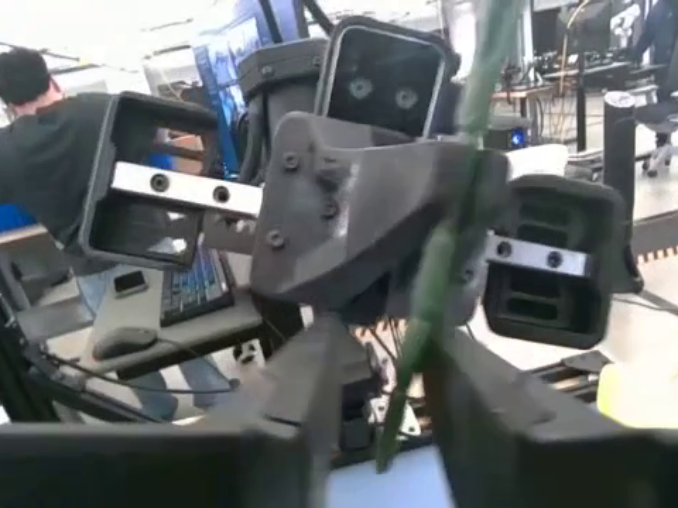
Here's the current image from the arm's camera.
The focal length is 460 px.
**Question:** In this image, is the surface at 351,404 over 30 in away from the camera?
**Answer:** Nope

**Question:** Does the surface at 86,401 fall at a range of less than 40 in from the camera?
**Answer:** Yep

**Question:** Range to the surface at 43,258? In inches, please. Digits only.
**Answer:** 107.7

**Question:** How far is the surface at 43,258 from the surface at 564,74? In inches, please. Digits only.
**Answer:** 175.3

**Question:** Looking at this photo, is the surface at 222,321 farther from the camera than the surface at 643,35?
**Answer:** Nope

